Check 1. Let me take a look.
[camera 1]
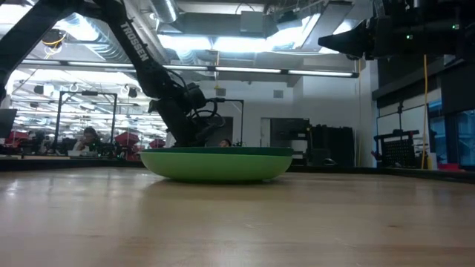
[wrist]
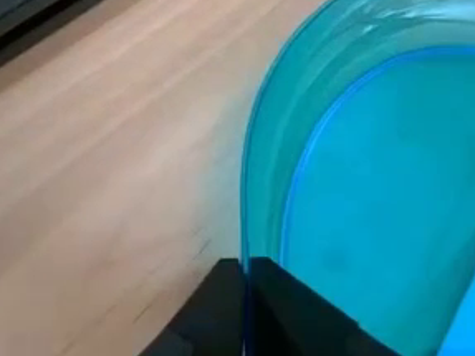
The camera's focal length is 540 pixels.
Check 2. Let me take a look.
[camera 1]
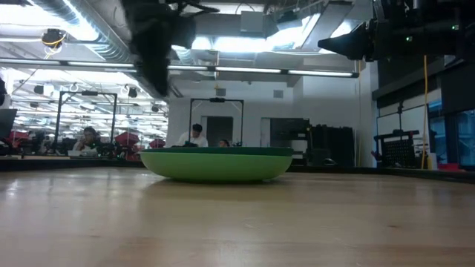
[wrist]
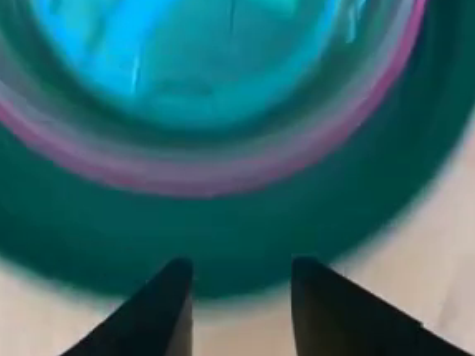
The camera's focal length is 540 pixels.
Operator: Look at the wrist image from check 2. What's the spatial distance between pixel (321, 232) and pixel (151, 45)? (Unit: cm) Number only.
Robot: 9.9
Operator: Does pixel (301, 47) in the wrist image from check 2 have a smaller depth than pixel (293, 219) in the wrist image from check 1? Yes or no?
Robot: no
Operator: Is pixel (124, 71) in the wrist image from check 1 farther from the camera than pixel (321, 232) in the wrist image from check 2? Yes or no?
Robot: no
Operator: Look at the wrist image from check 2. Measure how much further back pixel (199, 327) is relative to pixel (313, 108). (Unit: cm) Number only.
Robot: 3.3
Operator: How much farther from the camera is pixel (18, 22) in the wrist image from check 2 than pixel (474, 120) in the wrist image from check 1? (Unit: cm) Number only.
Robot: 4.3
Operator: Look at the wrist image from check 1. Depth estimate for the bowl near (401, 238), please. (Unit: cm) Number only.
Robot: 13.2
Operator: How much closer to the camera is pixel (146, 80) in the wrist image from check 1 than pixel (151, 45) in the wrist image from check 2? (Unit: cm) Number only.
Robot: 8.3
